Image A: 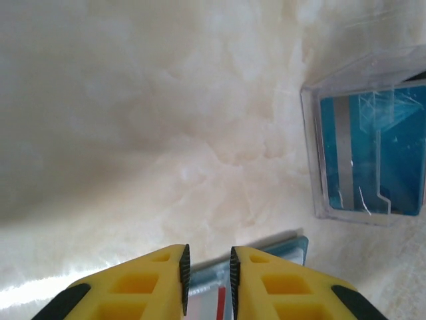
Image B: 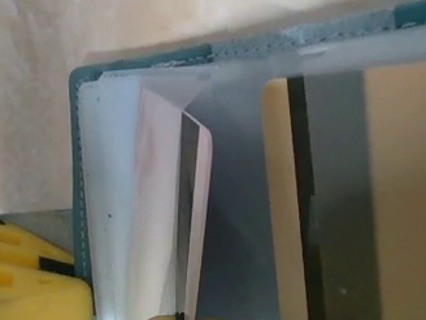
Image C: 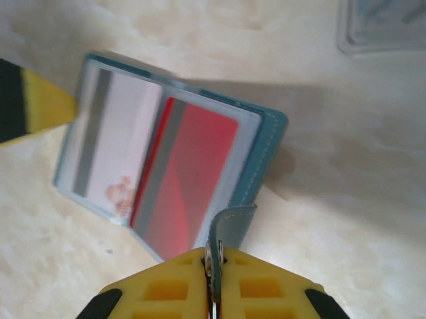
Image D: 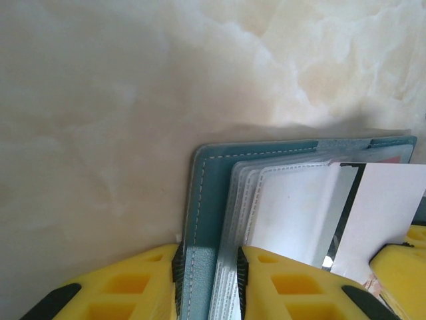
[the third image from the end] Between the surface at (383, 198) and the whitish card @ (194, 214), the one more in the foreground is the surface at (383, 198).
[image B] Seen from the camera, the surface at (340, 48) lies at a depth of 8.8 cm.
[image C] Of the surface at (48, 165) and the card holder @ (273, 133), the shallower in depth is the card holder @ (273, 133).
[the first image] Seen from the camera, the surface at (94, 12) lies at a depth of 9.5 cm.
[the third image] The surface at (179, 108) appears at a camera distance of 14.7 cm.
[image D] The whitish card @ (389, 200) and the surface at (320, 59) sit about 6.9 cm from each other.
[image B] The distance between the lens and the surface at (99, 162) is 14.1 cm.
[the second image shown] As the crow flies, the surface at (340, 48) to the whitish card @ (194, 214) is 4.0 cm.
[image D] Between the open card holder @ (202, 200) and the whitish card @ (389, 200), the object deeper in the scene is the whitish card.
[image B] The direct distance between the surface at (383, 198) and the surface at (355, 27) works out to 3.1 cm.
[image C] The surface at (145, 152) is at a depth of 15.8 cm.
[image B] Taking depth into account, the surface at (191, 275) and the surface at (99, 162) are 5.6 cm apart.
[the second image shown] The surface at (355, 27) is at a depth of 8.7 cm.
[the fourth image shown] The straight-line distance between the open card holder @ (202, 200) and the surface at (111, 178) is 2.9 cm.
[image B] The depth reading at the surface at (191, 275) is 9.6 cm.
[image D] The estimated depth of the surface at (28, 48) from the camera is 5.2 cm.
